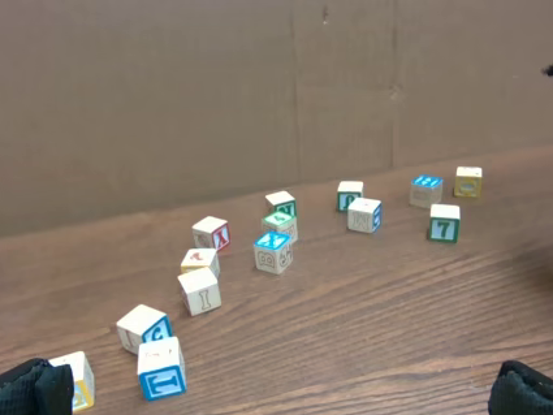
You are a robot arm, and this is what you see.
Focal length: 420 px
The width of the white cube at pixel <201, 286> is 1.2 inches.
The span of the lettered cube at pixel <163, 381> from edge to edge is 1.3 inches.
From the viewpoint of this photo, the white cube at pixel <201, 286> is 15.1 inches away.
